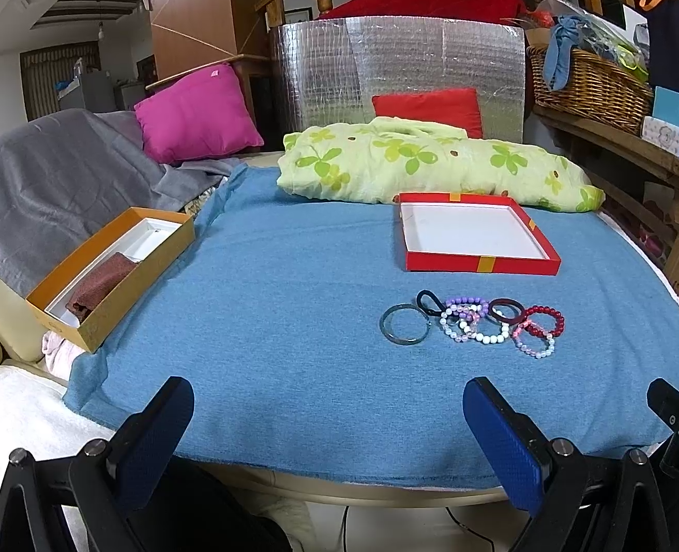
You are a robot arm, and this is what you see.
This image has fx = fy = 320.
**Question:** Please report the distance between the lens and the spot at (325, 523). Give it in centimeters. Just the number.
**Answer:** 49.9

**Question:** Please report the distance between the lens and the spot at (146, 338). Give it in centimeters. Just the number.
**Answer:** 41.3

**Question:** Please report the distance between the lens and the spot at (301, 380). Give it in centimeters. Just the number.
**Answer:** 34.6

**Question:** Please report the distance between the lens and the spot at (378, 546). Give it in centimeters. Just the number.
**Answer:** 45.3

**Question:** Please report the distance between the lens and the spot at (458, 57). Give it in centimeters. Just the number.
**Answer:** 96.2

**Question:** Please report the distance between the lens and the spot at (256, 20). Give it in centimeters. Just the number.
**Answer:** 98.2

